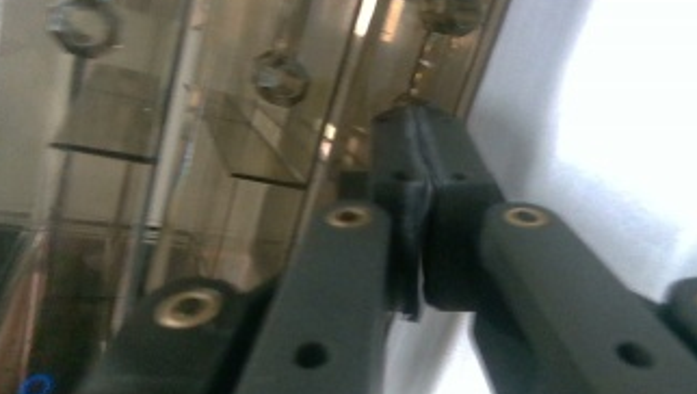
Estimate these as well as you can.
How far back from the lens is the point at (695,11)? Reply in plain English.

In this image, the depth of the point at (695,11) is roughly 73 mm.

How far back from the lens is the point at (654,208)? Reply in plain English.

In this image, the depth of the point at (654,208) is roughly 75 mm.

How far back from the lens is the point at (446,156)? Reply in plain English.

In this image, the depth of the point at (446,156) is roughly 83 mm.

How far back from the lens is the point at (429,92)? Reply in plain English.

In this image, the depth of the point at (429,92) is roughly 111 mm.

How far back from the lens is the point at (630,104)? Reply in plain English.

In this image, the depth of the point at (630,104) is roughly 81 mm.

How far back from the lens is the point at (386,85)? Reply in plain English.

In this image, the depth of the point at (386,85) is roughly 107 mm.

